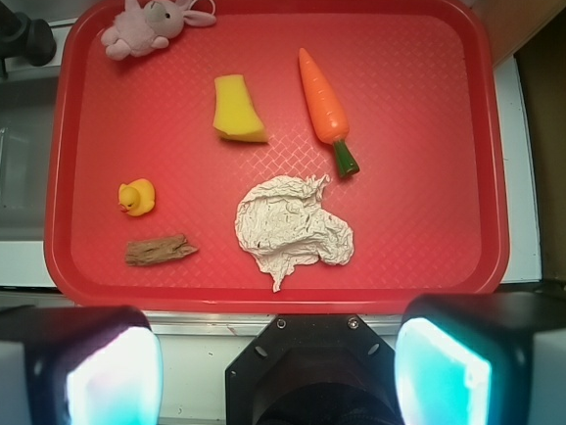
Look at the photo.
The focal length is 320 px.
Distance (the yellow duck @ (136, 198), the spot at pixel (217, 422)): 21.9 cm
estimated 3D distance, the spot at pixel (176, 339) to the spot at pixel (307, 12): 34.2 cm
can see the wood chip: true
measured depth of the spot at pixel (441, 233): 30.4 cm
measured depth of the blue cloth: not in view
